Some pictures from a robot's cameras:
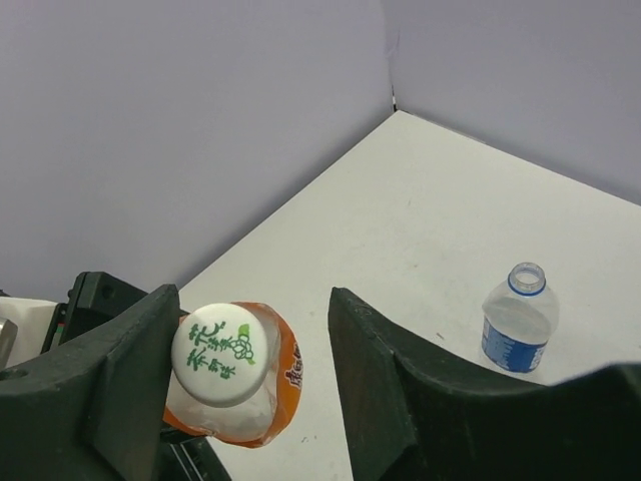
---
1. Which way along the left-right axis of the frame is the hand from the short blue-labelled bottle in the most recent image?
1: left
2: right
1
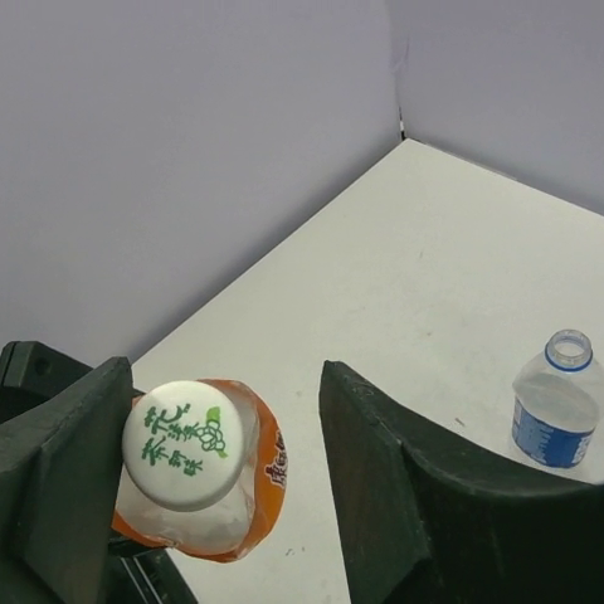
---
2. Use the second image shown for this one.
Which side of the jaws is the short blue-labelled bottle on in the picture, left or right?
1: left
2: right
2
